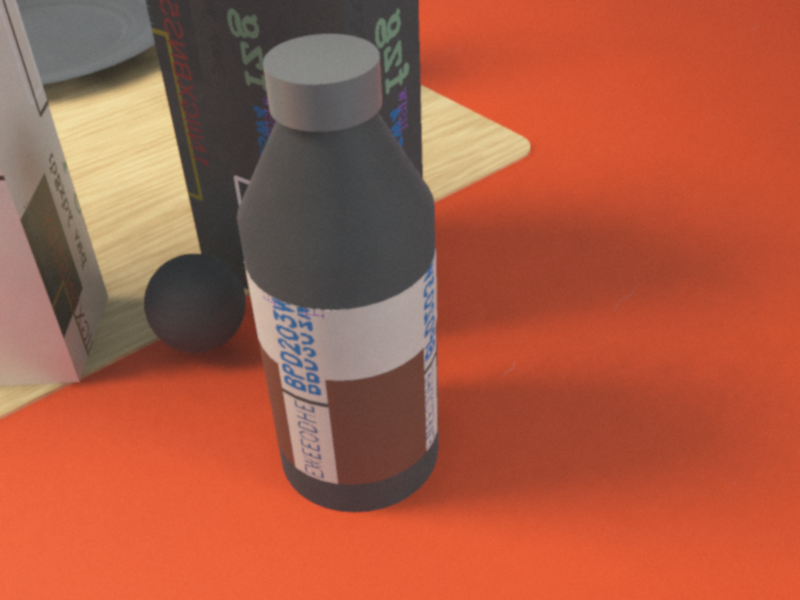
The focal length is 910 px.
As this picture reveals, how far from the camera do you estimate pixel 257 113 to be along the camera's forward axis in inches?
13.00

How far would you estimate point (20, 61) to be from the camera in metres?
0.32

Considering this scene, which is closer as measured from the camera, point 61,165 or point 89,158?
point 61,165

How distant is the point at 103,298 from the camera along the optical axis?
39.2 cm

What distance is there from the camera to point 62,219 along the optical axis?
34.8 centimetres

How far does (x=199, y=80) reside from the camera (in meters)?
0.34

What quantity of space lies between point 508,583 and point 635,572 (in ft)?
0.13

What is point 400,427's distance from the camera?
28.8cm

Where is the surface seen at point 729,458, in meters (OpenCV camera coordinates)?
(0.116, 0.056, 0.319)

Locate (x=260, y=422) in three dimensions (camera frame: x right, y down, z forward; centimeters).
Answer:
(-5.2, 4.6, 34.1)

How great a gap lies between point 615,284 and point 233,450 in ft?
0.59

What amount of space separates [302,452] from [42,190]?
0.14 metres

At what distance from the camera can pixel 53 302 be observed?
0.34 m

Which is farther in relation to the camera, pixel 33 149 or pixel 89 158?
pixel 89 158

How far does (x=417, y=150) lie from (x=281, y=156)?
0.376ft

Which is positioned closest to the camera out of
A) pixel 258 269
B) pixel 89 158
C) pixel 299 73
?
pixel 299 73

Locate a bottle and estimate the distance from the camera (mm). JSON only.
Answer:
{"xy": [342, 281], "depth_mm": 244}

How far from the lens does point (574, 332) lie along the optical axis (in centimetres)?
37.3
